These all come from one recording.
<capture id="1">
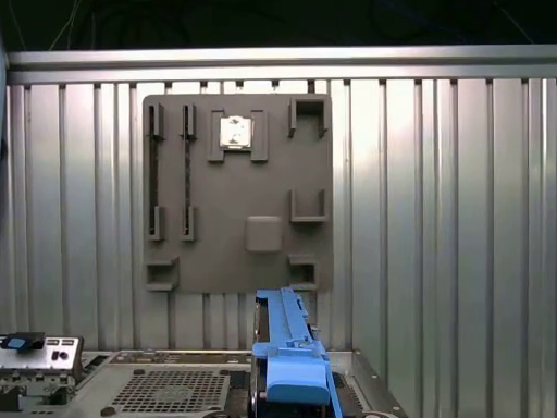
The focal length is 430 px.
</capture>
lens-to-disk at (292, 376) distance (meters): 0.120
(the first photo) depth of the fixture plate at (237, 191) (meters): 0.472
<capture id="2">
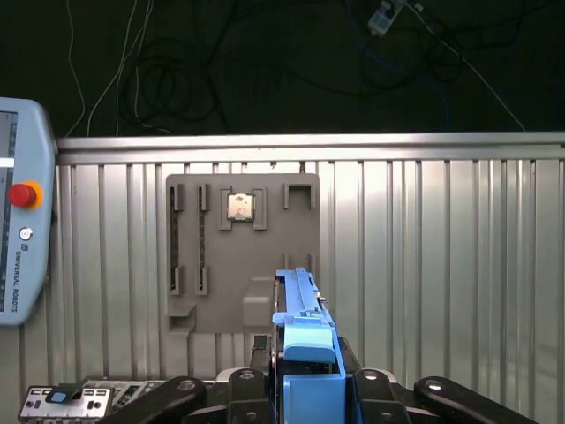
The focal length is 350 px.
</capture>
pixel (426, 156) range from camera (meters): 0.480
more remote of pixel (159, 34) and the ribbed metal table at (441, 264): pixel (159, 34)
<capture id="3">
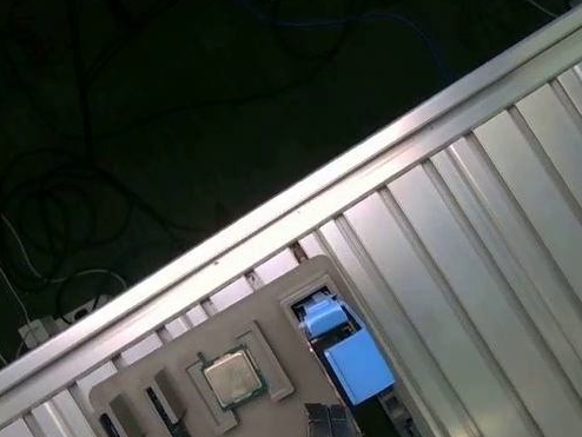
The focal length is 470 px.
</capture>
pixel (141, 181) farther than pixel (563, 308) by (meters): 0.856
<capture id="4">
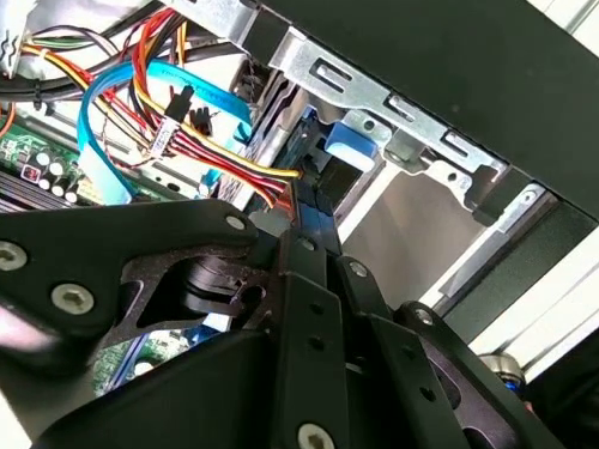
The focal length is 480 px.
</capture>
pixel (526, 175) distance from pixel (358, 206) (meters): 0.056
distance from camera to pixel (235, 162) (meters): 0.160
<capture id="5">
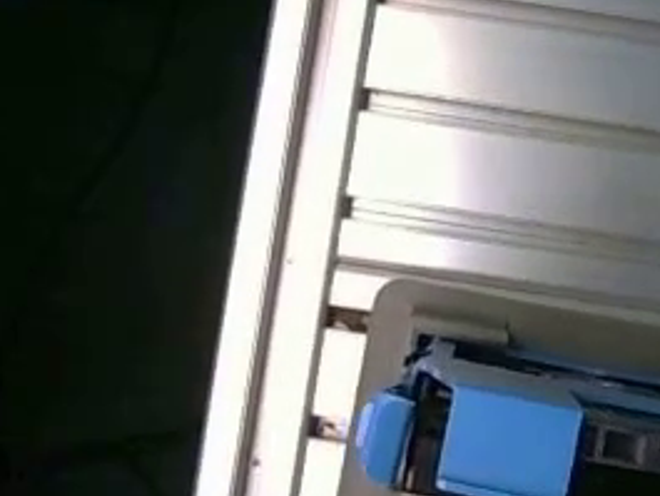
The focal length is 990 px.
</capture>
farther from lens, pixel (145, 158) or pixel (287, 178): pixel (145, 158)
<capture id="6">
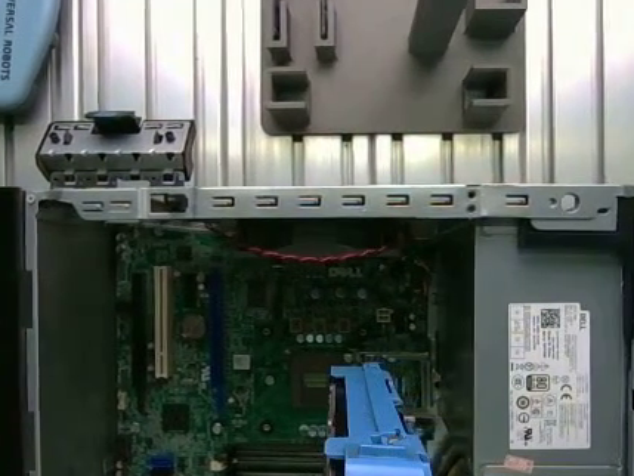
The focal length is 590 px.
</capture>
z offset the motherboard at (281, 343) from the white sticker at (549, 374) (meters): 0.153
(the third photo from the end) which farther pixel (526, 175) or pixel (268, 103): pixel (268, 103)
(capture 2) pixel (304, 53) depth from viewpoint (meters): 1.314
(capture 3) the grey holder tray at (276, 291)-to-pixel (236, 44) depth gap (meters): 0.881
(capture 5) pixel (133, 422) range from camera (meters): 1.243
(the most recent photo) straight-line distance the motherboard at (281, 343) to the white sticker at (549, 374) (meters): 0.214
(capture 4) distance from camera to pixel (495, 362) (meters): 0.437
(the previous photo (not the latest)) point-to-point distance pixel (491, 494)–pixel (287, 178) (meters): 0.192
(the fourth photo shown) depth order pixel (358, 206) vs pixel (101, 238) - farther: pixel (358, 206)
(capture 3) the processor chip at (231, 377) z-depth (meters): 0.327
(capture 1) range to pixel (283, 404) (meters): 0.120
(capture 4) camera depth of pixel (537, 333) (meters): 0.434
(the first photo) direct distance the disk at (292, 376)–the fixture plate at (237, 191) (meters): 0.361
